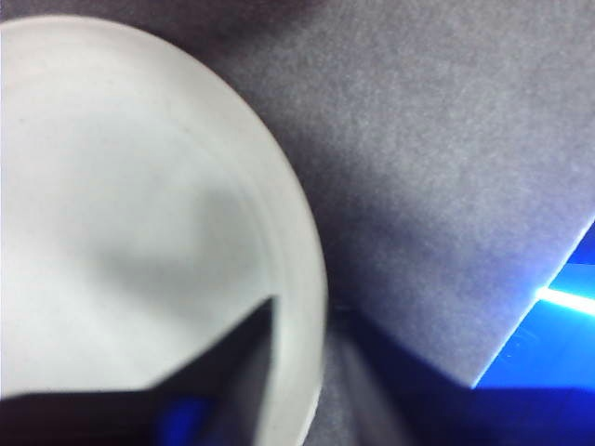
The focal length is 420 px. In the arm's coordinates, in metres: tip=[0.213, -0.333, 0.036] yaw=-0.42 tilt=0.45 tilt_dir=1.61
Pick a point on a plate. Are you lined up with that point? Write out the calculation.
Plate: at (121, 186)
Spot straight below the gripper: (309, 305)
Offset right in the picture ≈ -0.067 m
Offset up in the picture ≈ 0.042 m
Picture right, in the arm's axes = (cos(yaw), sin(yaw)) = (cos(-0.42), sin(-0.42)) = (0.913, -0.408)
Picture up, in the arm's axes = (-sin(yaw), cos(yaw)) = (0.408, 0.913)
Move = offset right * picture right + offset up * picture up = -0.067 * (0.913, -0.408) + 0.042 * (0.408, 0.913) = (-0.044, 0.066) m
New position = tip + move = (0.213, -0.333) + (-0.044, 0.066) = (0.169, -0.267) m
Length of the move = sqrt((-0.044)^2 + 0.066^2) = 0.079 m
Lined up (within 0.02 m)? 0.079 >= 0.02, so no
